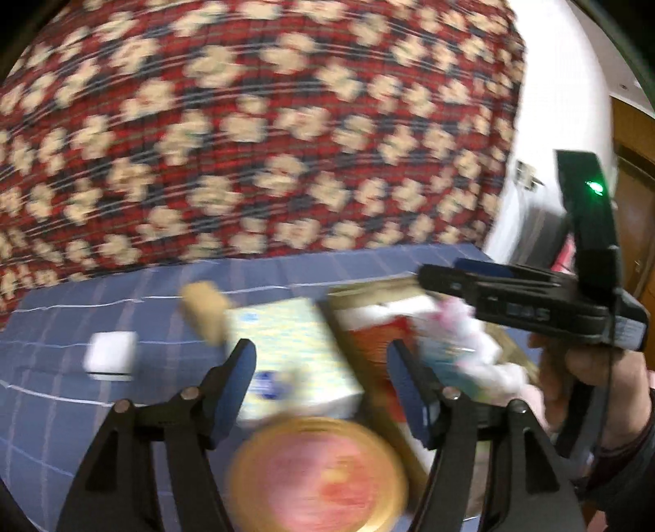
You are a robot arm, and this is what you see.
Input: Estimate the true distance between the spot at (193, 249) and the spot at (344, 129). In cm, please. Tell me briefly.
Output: Looks like 33 centimeters.
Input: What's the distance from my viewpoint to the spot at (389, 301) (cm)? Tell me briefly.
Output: That's 36 centimeters.
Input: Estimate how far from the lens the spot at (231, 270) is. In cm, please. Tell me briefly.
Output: The camera is 41 centimeters from the spot at (231, 270).
